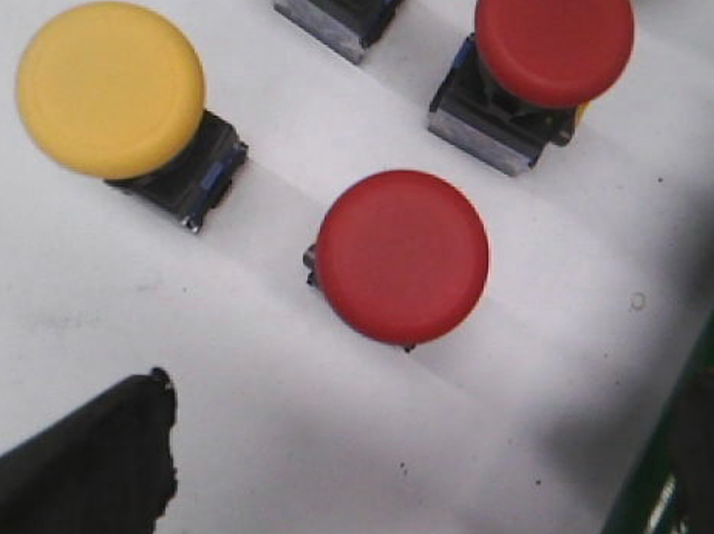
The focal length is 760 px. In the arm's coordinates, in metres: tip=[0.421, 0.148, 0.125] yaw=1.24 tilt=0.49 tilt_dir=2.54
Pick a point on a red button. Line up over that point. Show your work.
Red button: pixel (404, 239)
Going straight down, the gripper lands at: (361, 404)
Error right in the image ≈ 0.002 m
Error up in the image ≈ 0.042 m
Image right, in the arm's axes = (cos(yaw), sin(yaw)) = (cos(1.24), sin(1.24)) = (0.325, 0.946)
Image up, in the arm's axes = (-sin(yaw), cos(yaw)) = (-0.946, 0.325)
Move = error right * image right + error up * image up = 0.002 * (0.325, 0.946) + 0.042 * (-0.946, 0.325) = (-0.039, 0.016) m
New position = tip + move = (0.421, 0.148) + (-0.039, 0.016) = (0.382, 0.164) m
Distance to move = sqrt((-0.039)^2 + 0.016^2) = 0.042 m
Already lined up (within 0.02 m)? 0.042 >= 0.02, so no
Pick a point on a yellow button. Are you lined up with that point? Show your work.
Yellow button: pixel (112, 91)
Going straight down, the gripper lands at: (361, 404)
Error right in the image ≈ -0.062 m
Error up in the image ≈ 0.070 m
Image right, in the arm's axes = (cos(yaw), sin(yaw)) = (cos(1.24), sin(1.24)) = (0.325, 0.946)
Image up, in the arm's axes = (-sin(yaw), cos(yaw)) = (-0.946, 0.325)
Move = error right * image right + error up * image up = -0.062 * (0.325, 0.946) + 0.070 * (-0.946, 0.325) = (-0.086, -0.036) m
New position = tip + move = (0.421, 0.148) + (-0.086, -0.036) = (0.335, 0.112) m
Distance to move = sqrt((-0.086)^2 + (-0.036)^2) = 0.093 m
Lined up (within 0.02 m)? 0.093 >= 0.02, so no
